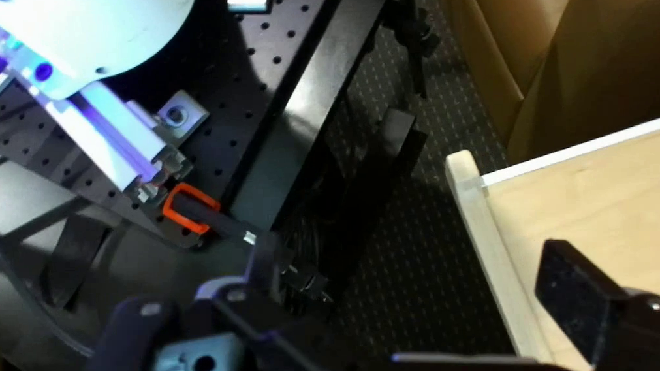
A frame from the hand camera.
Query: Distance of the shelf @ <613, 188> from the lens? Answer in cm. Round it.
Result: 35cm
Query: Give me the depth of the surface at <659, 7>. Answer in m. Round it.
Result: 0.42m
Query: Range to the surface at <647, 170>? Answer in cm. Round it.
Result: 34cm
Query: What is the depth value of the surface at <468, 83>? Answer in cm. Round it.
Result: 115cm
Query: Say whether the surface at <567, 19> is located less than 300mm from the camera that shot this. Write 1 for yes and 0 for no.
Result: 0
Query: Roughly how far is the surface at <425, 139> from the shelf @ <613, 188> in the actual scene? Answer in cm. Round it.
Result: 79cm
